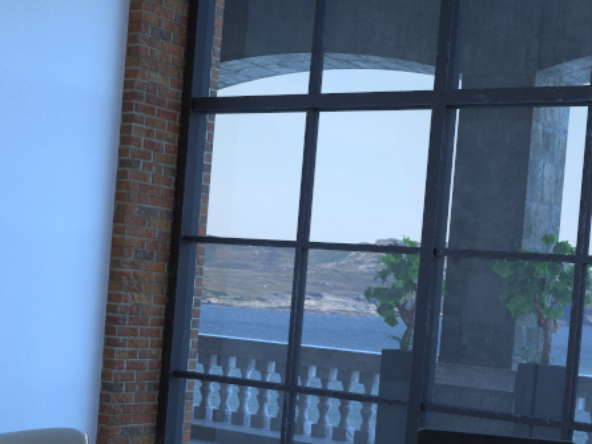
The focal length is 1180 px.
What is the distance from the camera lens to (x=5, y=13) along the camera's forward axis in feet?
21.1

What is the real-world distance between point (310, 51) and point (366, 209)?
40.2 inches

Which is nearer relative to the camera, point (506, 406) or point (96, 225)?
point (506, 406)

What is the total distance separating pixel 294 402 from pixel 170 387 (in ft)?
2.93

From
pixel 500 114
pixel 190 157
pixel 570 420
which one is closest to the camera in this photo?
pixel 570 420

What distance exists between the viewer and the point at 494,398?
6.03 m

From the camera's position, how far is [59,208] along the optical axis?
674 cm

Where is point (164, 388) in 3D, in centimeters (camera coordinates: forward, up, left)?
(725, -103, 81)

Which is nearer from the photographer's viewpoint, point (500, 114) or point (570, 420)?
point (570, 420)

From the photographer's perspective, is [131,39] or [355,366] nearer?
[355,366]

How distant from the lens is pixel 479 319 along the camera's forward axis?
6.13 meters

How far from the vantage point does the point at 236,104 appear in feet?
23.5

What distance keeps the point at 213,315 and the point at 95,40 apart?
174cm

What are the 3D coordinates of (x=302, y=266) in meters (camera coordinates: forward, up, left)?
(6.82, -0.26, -0.04)

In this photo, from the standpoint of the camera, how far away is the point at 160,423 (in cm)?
724

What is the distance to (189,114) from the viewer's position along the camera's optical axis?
7.34 meters

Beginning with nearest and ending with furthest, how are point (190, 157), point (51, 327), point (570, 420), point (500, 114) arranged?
point (570, 420) < point (500, 114) < point (51, 327) < point (190, 157)

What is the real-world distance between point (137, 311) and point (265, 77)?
1588 mm

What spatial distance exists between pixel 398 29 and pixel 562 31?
0.98 metres

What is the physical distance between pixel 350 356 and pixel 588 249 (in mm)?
1519

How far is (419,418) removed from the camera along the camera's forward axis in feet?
20.4

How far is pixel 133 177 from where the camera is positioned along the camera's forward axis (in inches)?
278

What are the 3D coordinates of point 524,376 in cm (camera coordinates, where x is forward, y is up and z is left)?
(594, -79, -117)
